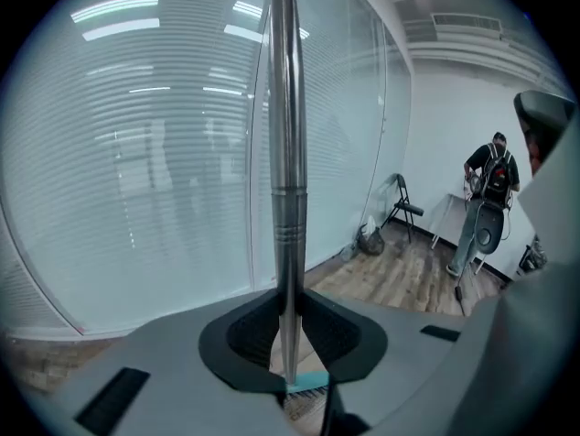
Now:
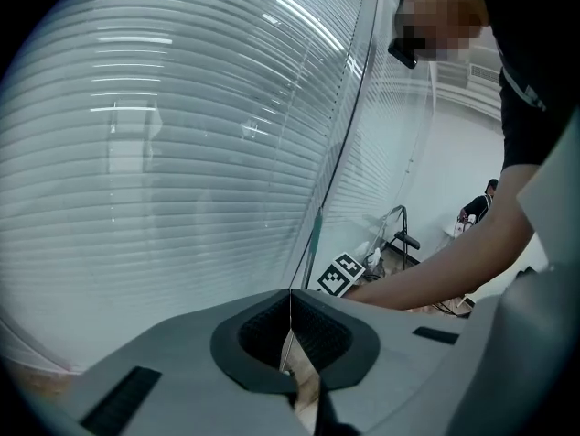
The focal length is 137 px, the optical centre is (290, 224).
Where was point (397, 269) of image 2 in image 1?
[403, 241]
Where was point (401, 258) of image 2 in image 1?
[406, 230]
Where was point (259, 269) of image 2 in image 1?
[216, 223]
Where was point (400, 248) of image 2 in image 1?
[403, 219]
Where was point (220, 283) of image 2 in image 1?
[184, 233]
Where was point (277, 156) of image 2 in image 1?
[202, 128]
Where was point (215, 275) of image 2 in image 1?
[177, 224]
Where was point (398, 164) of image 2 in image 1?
[362, 122]
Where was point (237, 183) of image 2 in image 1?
[178, 151]
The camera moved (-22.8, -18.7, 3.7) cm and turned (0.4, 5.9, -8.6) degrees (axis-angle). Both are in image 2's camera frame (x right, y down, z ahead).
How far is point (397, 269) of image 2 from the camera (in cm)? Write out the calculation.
Same point in image 1: (403, 241)
Lens distortion: too large to triangulate
Depth: about 149.4 cm
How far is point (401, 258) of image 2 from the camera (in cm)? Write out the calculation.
Same point in image 1: (406, 230)
Lens distortion: too large to triangulate
Depth: about 181.8 cm
